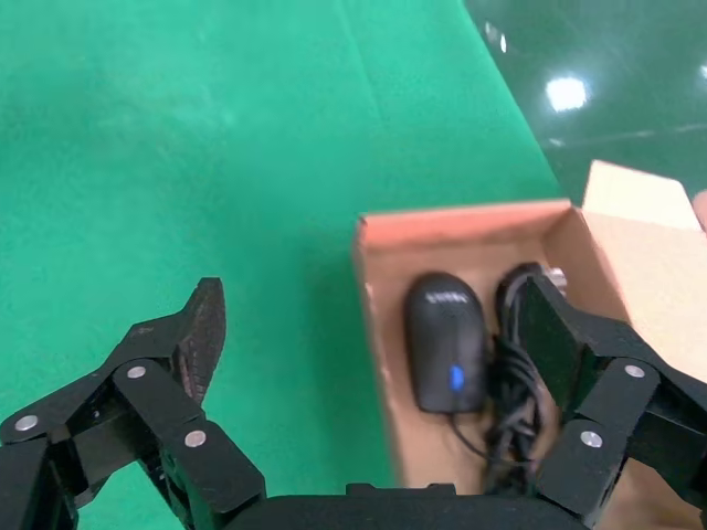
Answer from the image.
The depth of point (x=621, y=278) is 36.4 cm.
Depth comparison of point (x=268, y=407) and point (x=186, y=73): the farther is point (x=186, y=73).
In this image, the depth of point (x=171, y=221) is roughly 39.6 cm.
